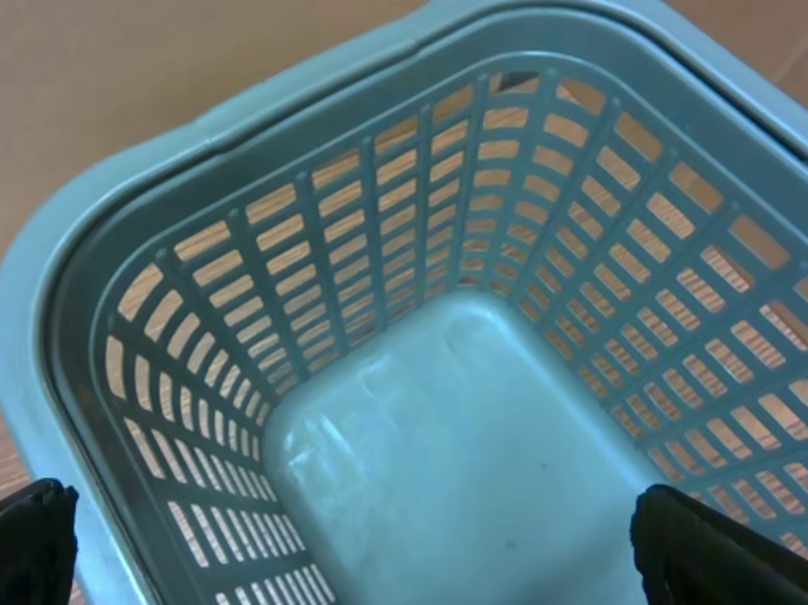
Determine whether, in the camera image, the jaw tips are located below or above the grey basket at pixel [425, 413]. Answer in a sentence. In the camera image, the jaw tips are below the grey basket at pixel [425, 413].
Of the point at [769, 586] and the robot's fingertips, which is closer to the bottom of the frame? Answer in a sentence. The point at [769, 586] is closer to the bottom edge than the robot's fingertips.
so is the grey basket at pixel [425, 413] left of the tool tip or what No
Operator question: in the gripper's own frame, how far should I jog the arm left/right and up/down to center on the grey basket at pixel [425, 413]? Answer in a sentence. Aligning the claw with the grey basket at pixel [425, 413] in the tool frame takes 4.1 cm to the right and 17.8 cm down.
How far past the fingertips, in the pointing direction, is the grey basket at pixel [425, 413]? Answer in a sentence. For the fingertips to be even with the grey basket at pixel [425, 413], the arm must advance 28.0 cm.
